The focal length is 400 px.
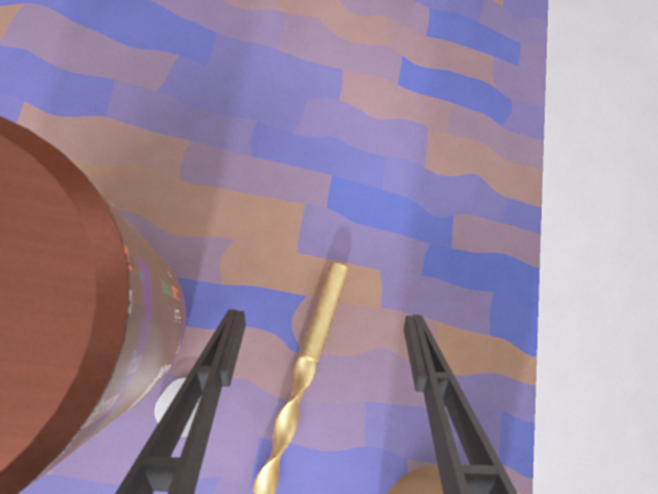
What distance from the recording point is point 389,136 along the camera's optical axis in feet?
0.703

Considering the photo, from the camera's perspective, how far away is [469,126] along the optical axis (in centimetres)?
22.9

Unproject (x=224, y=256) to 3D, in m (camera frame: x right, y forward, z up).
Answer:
(-0.047, 0.180, -0.004)

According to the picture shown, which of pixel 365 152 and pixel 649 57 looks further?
pixel 649 57

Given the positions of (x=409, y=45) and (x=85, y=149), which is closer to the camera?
(x=85, y=149)

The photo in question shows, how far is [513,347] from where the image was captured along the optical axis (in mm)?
207

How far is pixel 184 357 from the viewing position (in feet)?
0.551

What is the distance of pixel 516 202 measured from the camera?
226 mm

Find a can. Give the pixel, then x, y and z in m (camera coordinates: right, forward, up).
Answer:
[72, 310], at (-0.042, 0.065, -0.010)

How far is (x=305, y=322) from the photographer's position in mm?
183

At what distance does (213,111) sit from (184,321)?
0.102 meters

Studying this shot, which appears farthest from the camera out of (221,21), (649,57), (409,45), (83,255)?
(649,57)

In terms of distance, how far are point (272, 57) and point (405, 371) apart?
0.566 feet

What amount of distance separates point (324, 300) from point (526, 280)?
0.384ft

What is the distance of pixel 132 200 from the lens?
6.92 inches

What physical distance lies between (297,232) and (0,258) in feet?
0.437

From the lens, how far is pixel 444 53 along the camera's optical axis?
23.5cm

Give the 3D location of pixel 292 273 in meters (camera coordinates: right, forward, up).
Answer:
(-0.017, 0.186, -0.012)
